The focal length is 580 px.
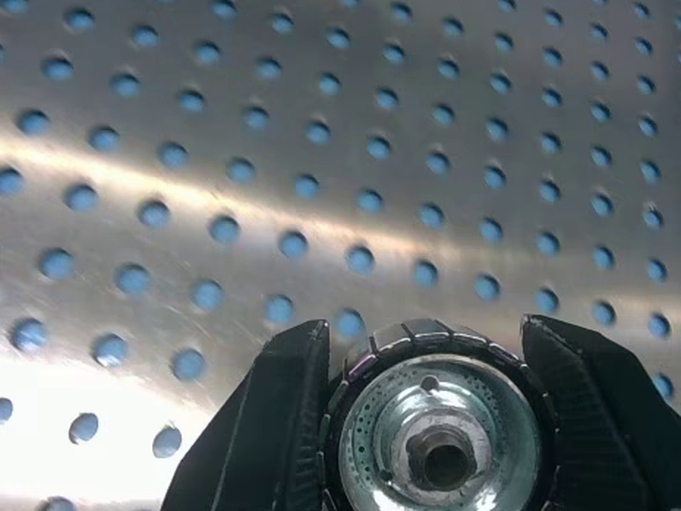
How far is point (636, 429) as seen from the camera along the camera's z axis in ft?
0.214

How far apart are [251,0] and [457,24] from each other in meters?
0.065

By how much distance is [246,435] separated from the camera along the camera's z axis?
2.66 inches

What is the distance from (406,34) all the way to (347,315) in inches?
3.61

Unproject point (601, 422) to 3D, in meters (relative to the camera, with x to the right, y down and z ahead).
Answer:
(0.033, 0.021, 0.070)

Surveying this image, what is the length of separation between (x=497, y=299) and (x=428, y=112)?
5.9 centimetres

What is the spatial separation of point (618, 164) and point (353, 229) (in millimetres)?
92

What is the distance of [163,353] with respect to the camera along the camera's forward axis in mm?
131

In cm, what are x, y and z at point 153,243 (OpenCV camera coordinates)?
(-4.5, -0.3, 13.9)

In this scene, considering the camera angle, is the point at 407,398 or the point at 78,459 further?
the point at 78,459

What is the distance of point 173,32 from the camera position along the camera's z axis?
16.1 cm

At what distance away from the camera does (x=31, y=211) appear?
0.136 metres

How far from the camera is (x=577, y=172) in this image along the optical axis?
176 mm

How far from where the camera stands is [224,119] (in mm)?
155

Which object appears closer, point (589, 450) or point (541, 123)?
point (589, 450)

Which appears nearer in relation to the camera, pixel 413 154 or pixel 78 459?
pixel 78 459

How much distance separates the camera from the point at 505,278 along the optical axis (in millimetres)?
158
